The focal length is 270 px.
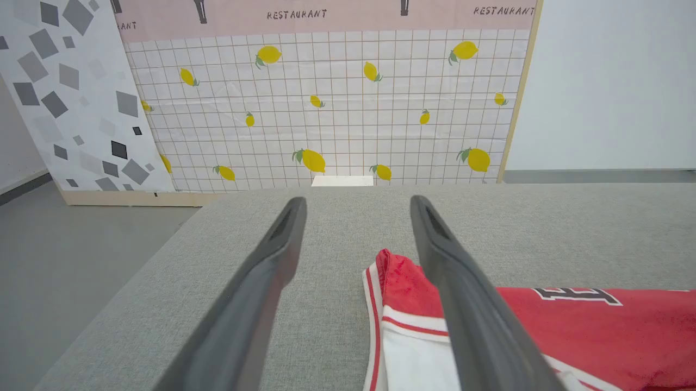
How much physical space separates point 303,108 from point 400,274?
0.70 metres

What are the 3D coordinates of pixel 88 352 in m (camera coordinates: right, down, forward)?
(-0.223, 0.145, 0.218)

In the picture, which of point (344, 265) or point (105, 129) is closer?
point (344, 265)

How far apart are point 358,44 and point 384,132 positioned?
264 mm

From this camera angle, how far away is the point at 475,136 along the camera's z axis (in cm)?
83.1

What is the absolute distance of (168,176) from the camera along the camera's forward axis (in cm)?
97.2

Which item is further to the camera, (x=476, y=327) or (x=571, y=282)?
(x=571, y=282)

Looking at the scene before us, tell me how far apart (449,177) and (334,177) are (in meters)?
0.39

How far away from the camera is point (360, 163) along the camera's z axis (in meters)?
0.90

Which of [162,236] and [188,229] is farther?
[162,236]

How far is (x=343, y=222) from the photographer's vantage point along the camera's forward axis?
1.127 ft

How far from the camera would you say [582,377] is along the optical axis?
0.17 meters

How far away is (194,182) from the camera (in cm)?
98.0

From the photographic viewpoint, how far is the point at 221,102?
832mm

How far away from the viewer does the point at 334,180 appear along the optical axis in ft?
2.97

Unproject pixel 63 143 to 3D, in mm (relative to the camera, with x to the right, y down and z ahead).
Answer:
(-1025, -158, 929)

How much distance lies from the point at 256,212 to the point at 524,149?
3.449 ft

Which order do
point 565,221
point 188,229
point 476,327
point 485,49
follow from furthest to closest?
point 485,49, point 188,229, point 565,221, point 476,327

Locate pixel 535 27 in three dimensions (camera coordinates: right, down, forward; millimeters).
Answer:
(505, -422, 686)

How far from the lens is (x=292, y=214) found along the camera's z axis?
9.9 cm

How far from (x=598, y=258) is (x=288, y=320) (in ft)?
1.04

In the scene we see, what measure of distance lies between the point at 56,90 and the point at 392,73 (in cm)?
109.3

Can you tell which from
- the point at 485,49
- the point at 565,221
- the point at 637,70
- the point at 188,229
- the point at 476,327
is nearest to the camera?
the point at 476,327
